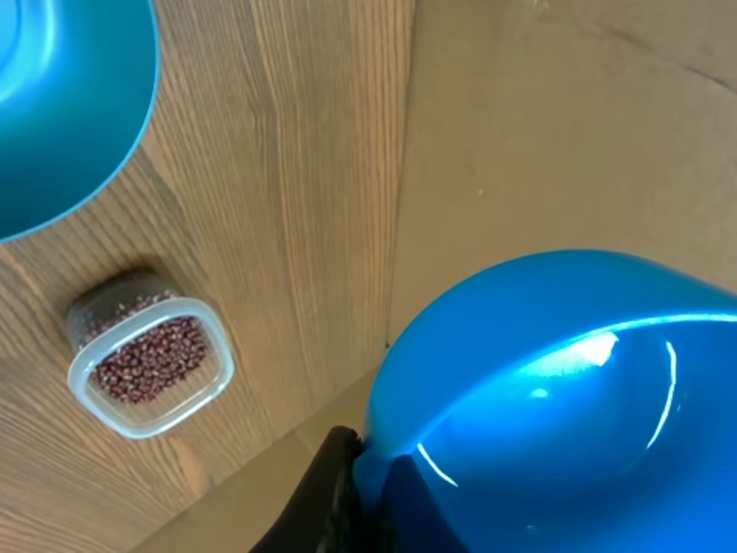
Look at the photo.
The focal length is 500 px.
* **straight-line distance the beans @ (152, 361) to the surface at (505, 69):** 39.3 cm
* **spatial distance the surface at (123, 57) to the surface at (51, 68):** 5.0 cm
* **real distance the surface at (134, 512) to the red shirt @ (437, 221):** Not in the image
